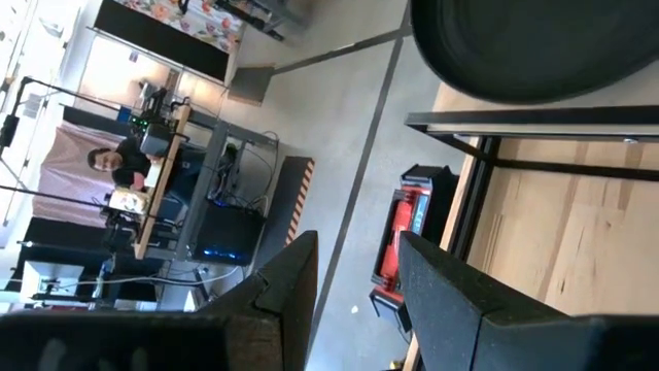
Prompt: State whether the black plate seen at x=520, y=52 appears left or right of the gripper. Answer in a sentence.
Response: Aligning the TCP with the black plate seen at x=520, y=52 requires a shift to the right.

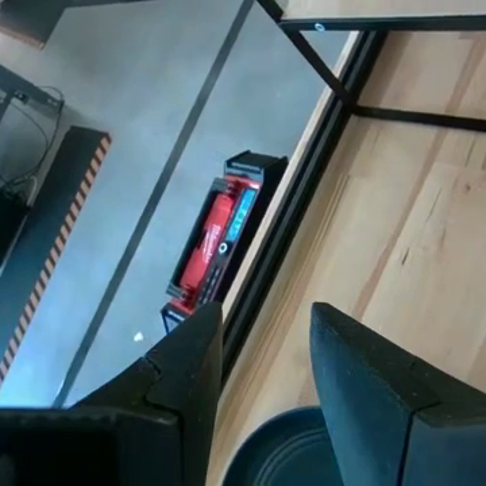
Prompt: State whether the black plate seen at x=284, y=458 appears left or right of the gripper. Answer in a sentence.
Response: Aligning the TCP with the black plate seen at x=284, y=458 requires a shift to the right.

